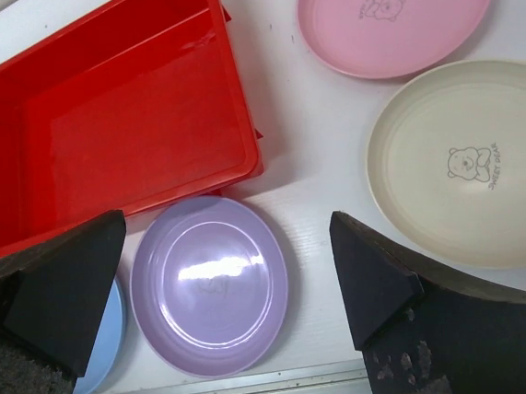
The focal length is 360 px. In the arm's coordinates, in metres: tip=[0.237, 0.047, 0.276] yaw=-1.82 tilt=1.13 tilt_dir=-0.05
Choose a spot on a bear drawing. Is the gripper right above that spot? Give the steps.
Bear drawing: pixel (467, 163)
Spot straight below the gripper: (331, 241)
Offset right in the image ≈ 0.136 m
Offset up in the image ≈ 0.075 m
Image right, in the arm's axes = (cos(yaw), sin(yaw)) = (cos(-1.82), sin(-1.82)) = (-0.247, -0.969)
Image up, in the arm's axes = (-sin(yaw), cos(yaw)) = (0.969, -0.247)
Move = offset right × image right + offset up × image up = 0.136 × (-0.247, -0.969) + 0.075 × (0.969, -0.247) = (0.039, -0.150) m
Goal = tip + move = (0.237, 0.047) + (0.039, -0.150) = (0.276, -0.103) m
Length of the move = √(0.039² + (-0.150)²) = 0.155 m
Lined up (within 0.02 m)? 0.155 ≥ 0.02, so no
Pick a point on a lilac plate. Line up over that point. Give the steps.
Lilac plate: pixel (209, 284)
Spot straight below the gripper: (331, 241)
Offset right in the image ≈ -0.144 m
Offset up in the image ≈ -0.050 m
Image right, in the arm's axes = (cos(yaw), sin(yaw)) = (cos(-1.82), sin(-1.82)) = (-0.247, -0.969)
Image up, in the arm's axes = (-sin(yaw), cos(yaw)) = (0.969, -0.247)
Move = offset right × image right + offset up × image up = -0.144 × (-0.247, -0.969) + (-0.050) × (0.969, -0.247) = (-0.013, 0.152) m
Goal = tip + move = (0.237, 0.047) + (-0.013, 0.152) = (0.224, 0.199) m
Length of the move = √((-0.013)² + 0.152²) = 0.153 m
Already lined up (within 0.02 m)? 0.153 ≥ 0.02, so no
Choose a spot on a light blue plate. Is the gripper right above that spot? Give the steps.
Light blue plate: pixel (111, 330)
Spot straight below the gripper: (331, 241)
Offset right in the image ≈ -0.283 m
Offset up in the image ≈ -0.113 m
Image right, in the arm's axes = (cos(yaw), sin(yaw)) = (cos(-1.82), sin(-1.82)) = (-0.247, -0.969)
Image up, in the arm's axes = (-sin(yaw), cos(yaw)) = (0.969, -0.247)
Move = offset right × image right + offset up × image up = -0.283 × (-0.247, -0.969) + (-0.113) × (0.969, -0.247) = (-0.040, 0.302) m
Goal = tip + move = (0.237, 0.047) + (-0.040, 0.302) = (0.197, 0.349) m
Length of the move = √((-0.040)² + 0.302²) = 0.305 m
Lined up (within 0.02 m)? 0.305 ≥ 0.02, so no
